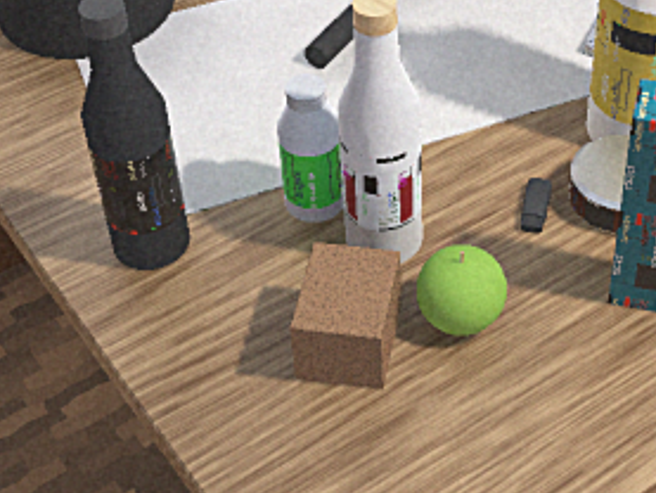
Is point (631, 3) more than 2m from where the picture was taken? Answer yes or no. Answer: No
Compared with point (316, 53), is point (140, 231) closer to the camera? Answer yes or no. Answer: Yes
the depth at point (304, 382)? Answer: 0.990m
